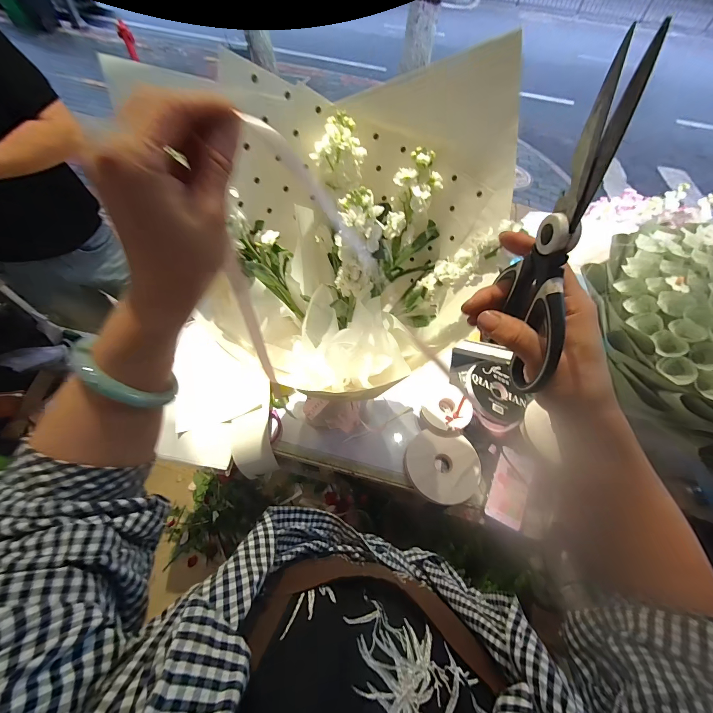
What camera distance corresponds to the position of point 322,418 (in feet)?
2.047

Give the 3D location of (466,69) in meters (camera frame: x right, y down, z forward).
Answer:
(0.115, -0.302, 0.319)

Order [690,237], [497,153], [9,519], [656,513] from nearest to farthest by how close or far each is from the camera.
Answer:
[9,519]
[656,513]
[497,153]
[690,237]

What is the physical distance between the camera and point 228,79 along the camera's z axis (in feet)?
0.984

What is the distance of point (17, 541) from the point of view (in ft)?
0.603

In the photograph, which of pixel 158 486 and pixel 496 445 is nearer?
pixel 496 445

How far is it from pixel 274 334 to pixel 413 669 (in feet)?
1.192

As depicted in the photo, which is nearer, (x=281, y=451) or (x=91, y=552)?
(x=91, y=552)

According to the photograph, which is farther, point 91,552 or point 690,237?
point 690,237

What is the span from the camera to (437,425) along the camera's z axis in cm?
64.1

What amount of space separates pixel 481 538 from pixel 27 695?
0.763 metres

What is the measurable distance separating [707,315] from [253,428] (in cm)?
81.4

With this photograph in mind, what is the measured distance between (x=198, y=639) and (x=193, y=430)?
0.516 meters

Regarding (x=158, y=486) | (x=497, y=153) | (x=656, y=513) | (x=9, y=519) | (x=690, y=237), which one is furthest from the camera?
(x=158, y=486)

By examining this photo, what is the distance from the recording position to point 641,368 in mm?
500

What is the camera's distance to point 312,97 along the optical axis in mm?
347

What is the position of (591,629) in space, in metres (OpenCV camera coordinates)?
(0.198, 0.230, 0.255)

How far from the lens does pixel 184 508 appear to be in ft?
3.951

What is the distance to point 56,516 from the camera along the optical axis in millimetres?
192

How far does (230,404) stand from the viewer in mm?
631

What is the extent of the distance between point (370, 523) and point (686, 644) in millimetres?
1043

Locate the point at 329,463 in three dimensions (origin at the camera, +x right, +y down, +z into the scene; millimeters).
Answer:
(-54, 218, 614)
